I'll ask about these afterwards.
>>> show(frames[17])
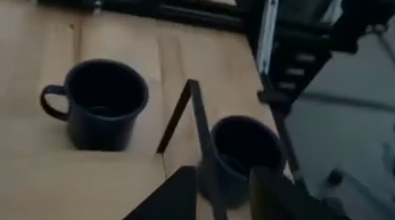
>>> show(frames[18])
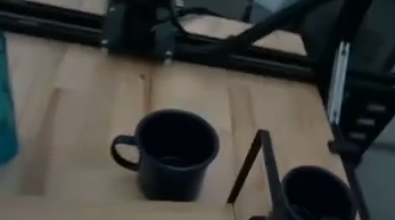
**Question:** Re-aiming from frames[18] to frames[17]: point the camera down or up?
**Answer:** Down

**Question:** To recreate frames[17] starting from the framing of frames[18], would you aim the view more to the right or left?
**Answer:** Right

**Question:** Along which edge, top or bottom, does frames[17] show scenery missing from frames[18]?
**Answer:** Bottom

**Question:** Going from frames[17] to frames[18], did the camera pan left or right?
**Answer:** Left

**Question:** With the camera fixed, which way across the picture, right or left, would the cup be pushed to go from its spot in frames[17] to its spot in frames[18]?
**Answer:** Right

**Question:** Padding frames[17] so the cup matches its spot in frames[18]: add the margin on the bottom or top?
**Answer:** Top

